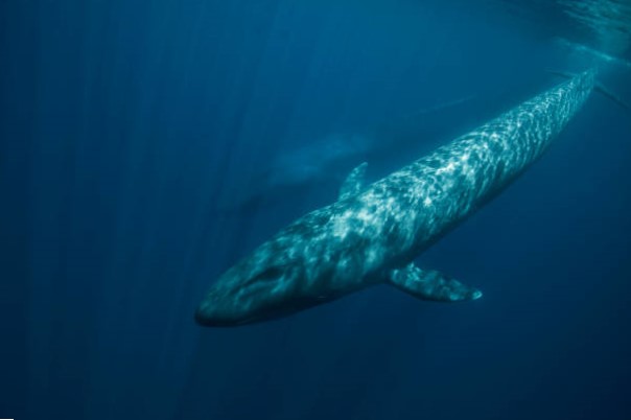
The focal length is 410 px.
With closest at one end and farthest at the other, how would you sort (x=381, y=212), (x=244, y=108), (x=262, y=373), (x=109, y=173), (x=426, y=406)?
(x=381, y=212) → (x=262, y=373) → (x=426, y=406) → (x=109, y=173) → (x=244, y=108)

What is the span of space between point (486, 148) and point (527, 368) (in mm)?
12142

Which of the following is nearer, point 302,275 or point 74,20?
point 302,275

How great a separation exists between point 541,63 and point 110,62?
163ft

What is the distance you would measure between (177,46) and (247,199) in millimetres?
41186

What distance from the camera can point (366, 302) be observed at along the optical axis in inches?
507

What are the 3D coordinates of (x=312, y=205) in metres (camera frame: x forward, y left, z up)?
(14.10, 0.09, 0.16)

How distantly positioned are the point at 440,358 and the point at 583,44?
2541 cm

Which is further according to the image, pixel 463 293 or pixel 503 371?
pixel 503 371

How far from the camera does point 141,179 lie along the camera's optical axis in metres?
17.7

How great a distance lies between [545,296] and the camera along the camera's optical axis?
18156 mm

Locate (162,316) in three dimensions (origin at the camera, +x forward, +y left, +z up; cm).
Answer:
(1379, 519, -359)

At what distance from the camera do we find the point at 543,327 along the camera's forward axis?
670 inches

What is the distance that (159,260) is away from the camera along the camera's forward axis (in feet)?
48.3

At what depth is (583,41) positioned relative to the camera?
26.7 m

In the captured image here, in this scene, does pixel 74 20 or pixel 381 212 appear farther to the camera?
pixel 74 20

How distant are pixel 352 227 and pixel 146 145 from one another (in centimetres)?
1735

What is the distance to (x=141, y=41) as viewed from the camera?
47719 mm

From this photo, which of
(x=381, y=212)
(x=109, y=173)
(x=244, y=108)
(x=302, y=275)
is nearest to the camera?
(x=302, y=275)

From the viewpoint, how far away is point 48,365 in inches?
502

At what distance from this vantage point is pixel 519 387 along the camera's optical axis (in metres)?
15.4

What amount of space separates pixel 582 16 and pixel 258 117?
18118 millimetres

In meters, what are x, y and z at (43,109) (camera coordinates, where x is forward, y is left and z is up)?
(22.80, 15.25, 5.65)
